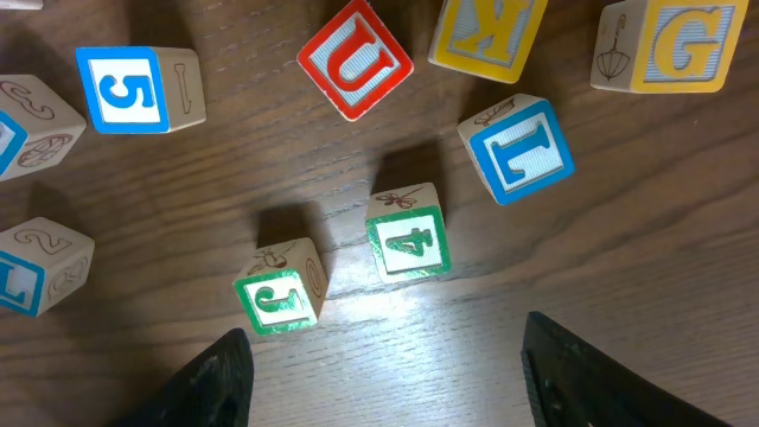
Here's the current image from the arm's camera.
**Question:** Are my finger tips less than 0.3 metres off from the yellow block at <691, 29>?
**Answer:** Yep

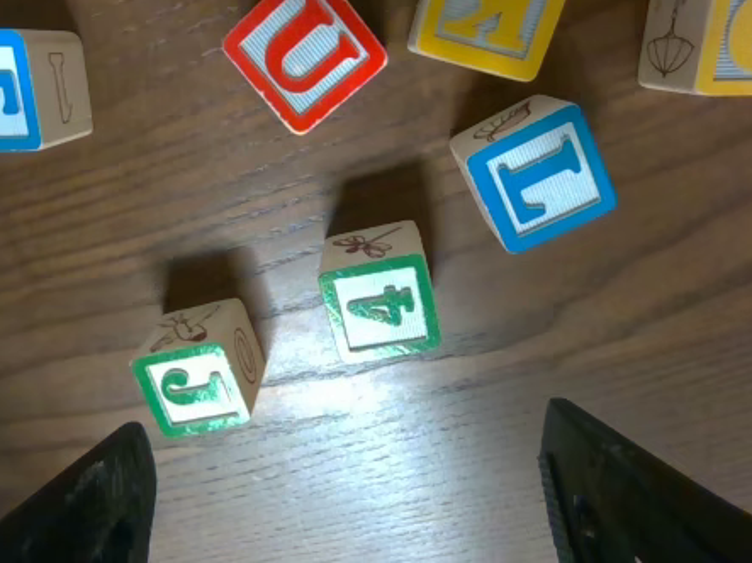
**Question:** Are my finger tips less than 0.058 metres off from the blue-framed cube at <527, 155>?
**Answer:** Nope

